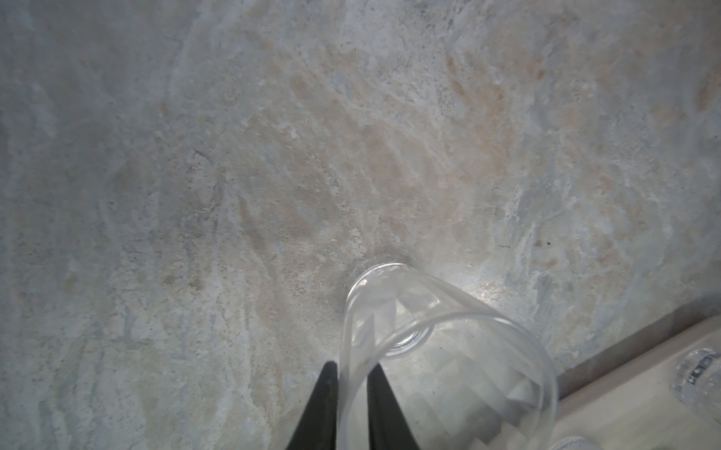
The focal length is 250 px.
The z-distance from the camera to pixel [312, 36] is 12.3 centimeters.
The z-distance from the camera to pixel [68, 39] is 11.1 centimeters.
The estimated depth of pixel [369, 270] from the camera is 14.8 centimeters.
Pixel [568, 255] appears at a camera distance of 16.4 centimeters.
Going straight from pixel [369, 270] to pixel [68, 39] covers 17.2 centimeters.
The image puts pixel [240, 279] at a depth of 13.9 centimeters.
